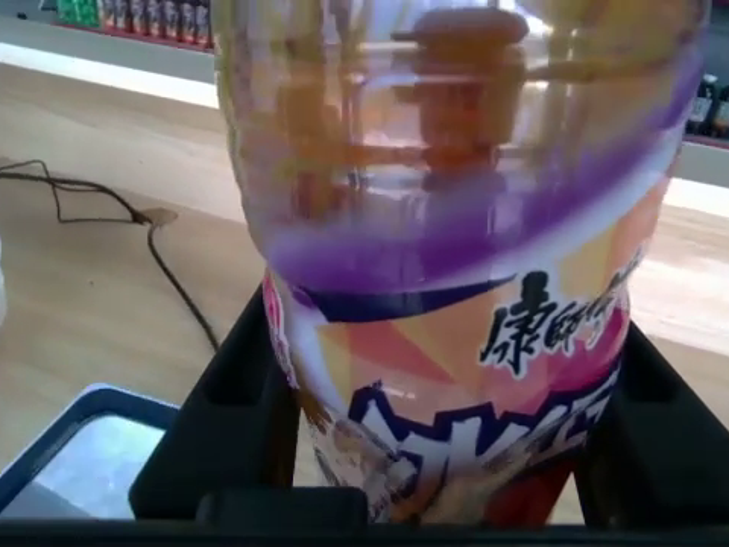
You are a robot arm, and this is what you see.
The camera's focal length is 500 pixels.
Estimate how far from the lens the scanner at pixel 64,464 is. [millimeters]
216 millimeters.
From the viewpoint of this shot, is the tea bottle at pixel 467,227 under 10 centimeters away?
Yes.
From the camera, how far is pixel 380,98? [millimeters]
53 millimeters.
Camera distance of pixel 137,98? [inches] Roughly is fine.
21 inches.
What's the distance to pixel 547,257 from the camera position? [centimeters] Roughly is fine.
6 centimeters.
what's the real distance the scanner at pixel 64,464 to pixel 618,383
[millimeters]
228 millimeters.
